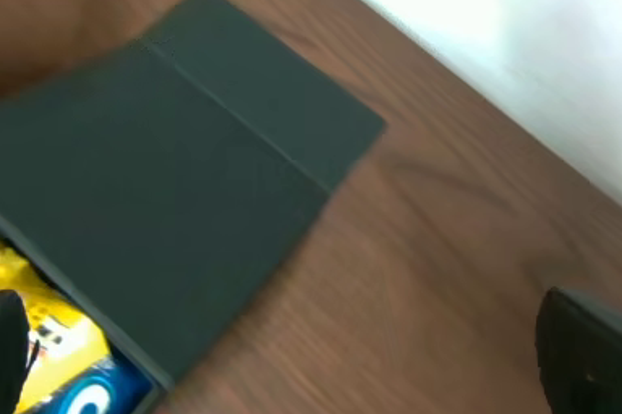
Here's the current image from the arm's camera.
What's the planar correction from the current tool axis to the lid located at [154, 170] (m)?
Move the gripper 0.082 metres left and 0.095 metres down.

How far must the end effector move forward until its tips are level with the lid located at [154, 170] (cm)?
Approximately 24.0 centimetres.

